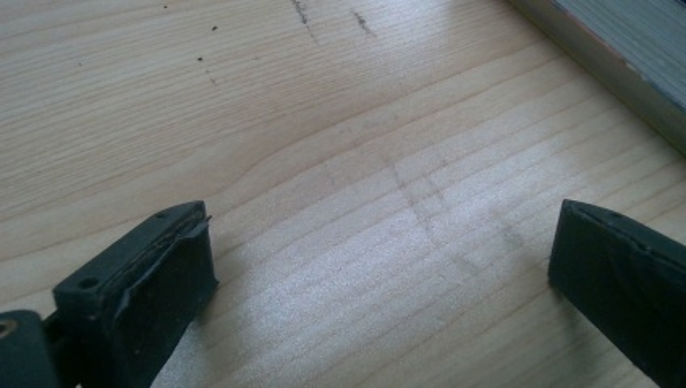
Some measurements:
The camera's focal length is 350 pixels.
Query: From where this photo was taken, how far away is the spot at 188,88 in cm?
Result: about 12.8cm
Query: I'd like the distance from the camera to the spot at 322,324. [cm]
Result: about 9.3cm
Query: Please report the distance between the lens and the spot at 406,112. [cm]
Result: about 12.2cm
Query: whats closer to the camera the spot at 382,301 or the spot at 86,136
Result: the spot at 382,301
